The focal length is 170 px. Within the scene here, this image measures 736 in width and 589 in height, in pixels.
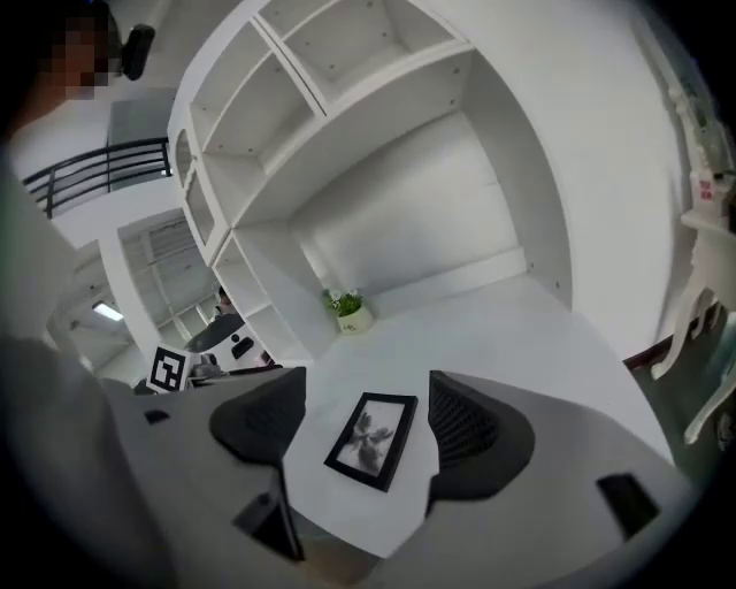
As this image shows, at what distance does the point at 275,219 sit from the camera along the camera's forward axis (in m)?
0.537

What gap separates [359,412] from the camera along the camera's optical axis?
0.280 m

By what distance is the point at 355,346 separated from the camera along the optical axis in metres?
0.521

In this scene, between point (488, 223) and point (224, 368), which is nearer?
point (488, 223)

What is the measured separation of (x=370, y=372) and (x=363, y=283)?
0.379 meters

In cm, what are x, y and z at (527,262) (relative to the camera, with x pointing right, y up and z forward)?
(45.0, 8.7, 39.1)

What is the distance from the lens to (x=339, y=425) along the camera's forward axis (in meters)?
0.279

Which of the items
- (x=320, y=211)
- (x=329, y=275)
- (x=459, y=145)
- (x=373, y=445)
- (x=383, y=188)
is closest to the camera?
(x=373, y=445)

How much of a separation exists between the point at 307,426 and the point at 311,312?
36.9cm

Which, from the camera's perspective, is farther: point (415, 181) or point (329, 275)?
point (329, 275)

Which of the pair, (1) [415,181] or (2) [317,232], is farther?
(2) [317,232]

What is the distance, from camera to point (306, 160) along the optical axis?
1.036ft

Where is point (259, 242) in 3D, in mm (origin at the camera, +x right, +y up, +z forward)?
(-348, 163, 486)

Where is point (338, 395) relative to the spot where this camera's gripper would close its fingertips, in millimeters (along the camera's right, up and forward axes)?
(-62, -177, 251)

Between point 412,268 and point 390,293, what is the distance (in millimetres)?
115

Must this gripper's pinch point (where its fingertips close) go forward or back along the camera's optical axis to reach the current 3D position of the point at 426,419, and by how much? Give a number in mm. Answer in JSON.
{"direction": "forward", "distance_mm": 117}

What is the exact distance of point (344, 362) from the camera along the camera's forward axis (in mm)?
471

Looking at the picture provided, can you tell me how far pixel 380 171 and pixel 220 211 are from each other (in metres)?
0.512

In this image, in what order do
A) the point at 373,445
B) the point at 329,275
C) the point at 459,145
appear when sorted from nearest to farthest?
the point at 373,445, the point at 459,145, the point at 329,275

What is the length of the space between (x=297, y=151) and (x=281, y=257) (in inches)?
13.82

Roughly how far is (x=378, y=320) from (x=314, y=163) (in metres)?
0.509

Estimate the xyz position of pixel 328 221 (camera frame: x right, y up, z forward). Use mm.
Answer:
(-157, 276, 629)

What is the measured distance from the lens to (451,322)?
402mm

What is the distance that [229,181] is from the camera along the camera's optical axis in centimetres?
42.2

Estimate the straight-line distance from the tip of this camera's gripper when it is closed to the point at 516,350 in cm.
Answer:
29.5

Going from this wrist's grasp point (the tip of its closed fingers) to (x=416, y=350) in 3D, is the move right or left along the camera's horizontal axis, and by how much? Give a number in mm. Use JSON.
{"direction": "right", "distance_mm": 115}

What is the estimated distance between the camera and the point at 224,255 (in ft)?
1.716
